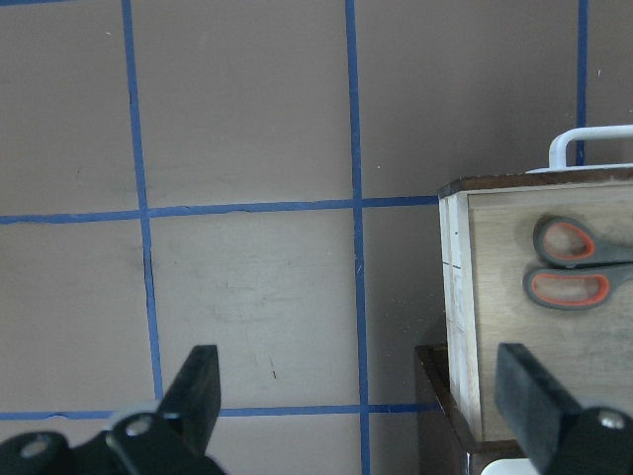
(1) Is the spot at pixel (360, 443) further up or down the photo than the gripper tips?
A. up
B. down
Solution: B
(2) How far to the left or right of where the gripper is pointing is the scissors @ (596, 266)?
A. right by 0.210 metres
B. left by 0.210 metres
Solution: A
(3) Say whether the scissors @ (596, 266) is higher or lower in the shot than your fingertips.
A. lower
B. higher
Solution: B
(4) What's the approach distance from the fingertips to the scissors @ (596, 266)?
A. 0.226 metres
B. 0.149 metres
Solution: A
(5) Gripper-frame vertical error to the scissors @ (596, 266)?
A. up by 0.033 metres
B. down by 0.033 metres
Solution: B
